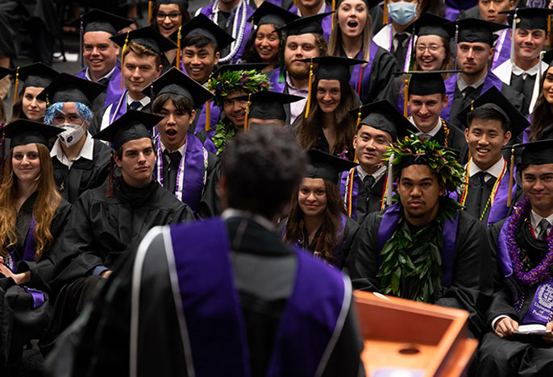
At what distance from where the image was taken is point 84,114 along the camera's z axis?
12.2m

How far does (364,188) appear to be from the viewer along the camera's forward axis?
11.2 m

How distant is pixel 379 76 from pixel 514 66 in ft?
3.91

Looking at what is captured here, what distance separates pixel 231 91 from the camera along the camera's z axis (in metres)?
12.8

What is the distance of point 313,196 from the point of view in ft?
32.8

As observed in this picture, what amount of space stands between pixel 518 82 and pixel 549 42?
3.95 ft

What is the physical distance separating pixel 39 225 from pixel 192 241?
6603 millimetres

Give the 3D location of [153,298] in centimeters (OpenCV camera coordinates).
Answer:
(-29, 26, 383)

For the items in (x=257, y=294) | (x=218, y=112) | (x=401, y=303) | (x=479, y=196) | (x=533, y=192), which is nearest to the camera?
(x=257, y=294)

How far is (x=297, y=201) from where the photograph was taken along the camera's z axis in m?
10.1

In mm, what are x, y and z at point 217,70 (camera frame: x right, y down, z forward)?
(-491, -979, 13352)

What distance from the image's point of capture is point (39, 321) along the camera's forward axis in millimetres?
9922

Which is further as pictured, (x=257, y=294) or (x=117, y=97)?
(x=117, y=97)

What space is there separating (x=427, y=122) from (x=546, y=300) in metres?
3.45

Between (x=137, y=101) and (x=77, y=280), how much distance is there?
3940 mm

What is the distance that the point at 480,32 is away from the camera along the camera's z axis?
44.6 feet

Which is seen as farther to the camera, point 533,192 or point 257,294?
point 533,192

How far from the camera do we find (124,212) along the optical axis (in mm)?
10312

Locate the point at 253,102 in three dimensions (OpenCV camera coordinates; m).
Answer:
(-0.18, -0.66, 12.42)

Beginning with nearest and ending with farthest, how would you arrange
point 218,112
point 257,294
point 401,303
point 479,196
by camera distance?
point 257,294, point 401,303, point 479,196, point 218,112

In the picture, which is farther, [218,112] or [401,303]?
[218,112]

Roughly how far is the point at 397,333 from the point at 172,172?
6.44 m

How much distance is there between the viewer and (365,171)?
36.6 ft
